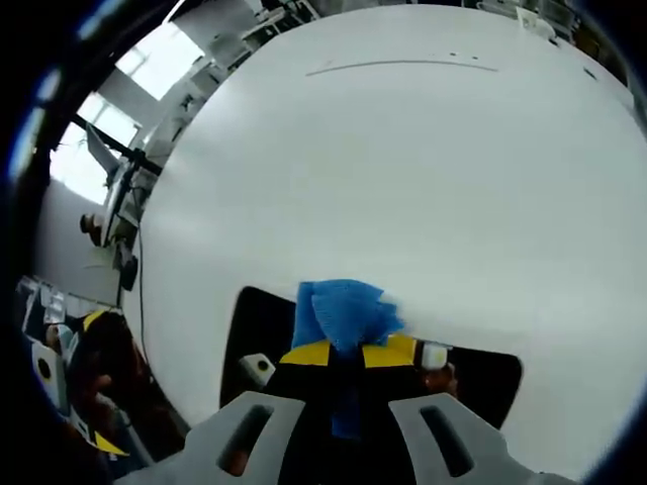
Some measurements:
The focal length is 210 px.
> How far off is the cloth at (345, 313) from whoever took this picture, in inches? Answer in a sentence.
The distance between the lens and the cloth at (345, 313) is 4.1 in.
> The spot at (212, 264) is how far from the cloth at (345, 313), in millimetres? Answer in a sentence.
The real-world distance between the cloth at (345, 313) and the spot at (212, 264) is approximately 177 mm.
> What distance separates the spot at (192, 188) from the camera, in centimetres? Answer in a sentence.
The spot at (192, 188) sits 28.9 cm from the camera.
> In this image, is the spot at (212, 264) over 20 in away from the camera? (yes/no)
no
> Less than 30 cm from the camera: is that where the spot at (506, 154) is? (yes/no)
yes
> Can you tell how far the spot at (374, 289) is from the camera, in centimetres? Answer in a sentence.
From where the picture was taken, the spot at (374, 289) is about 11.3 cm away.
